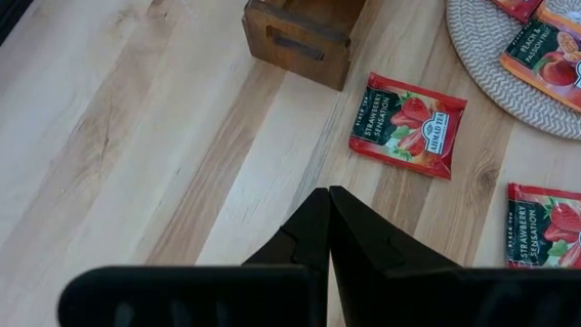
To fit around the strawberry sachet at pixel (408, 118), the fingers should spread 7.1 cm.
